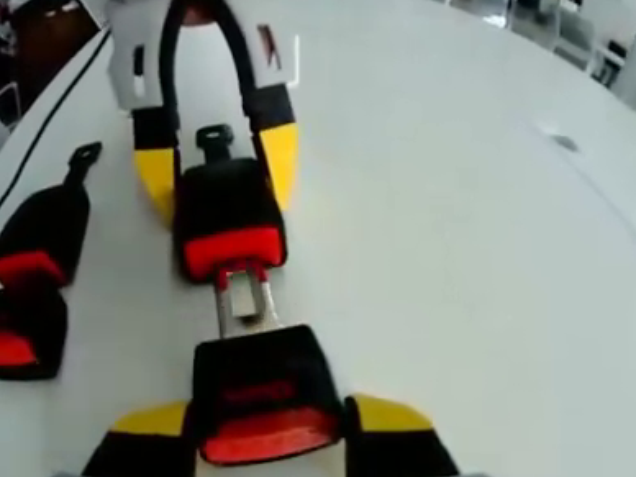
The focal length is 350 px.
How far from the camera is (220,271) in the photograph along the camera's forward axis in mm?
150

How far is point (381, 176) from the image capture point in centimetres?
22.9

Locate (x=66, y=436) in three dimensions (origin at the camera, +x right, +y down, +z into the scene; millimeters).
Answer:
(-103, 86, 99)

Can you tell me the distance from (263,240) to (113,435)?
0.10 meters

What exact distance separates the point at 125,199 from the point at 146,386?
5.15 inches

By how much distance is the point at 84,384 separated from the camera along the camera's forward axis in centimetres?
11.8

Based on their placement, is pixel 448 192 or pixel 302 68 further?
pixel 302 68

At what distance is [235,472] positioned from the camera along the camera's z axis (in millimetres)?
105

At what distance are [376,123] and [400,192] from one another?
9.0 centimetres

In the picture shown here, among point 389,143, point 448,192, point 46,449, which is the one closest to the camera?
point 46,449

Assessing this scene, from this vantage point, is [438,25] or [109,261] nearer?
[109,261]

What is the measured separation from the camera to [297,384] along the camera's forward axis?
0.352 feet

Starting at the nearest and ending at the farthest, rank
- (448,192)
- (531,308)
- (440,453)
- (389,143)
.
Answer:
1. (440,453)
2. (531,308)
3. (448,192)
4. (389,143)

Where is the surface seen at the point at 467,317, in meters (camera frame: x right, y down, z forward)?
(0.076, 0.038, 0.159)

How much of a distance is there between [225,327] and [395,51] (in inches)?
18.35

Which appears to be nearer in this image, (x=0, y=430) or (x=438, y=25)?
(x=0, y=430)

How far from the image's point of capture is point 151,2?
0.12 meters

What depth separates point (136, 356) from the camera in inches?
5.18

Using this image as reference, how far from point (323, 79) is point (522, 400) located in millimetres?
337

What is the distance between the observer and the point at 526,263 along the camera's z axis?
186 millimetres

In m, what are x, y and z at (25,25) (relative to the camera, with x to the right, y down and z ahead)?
(-0.914, -0.736, 0.660)

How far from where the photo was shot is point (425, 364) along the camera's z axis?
141mm

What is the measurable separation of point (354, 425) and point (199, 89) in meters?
0.34
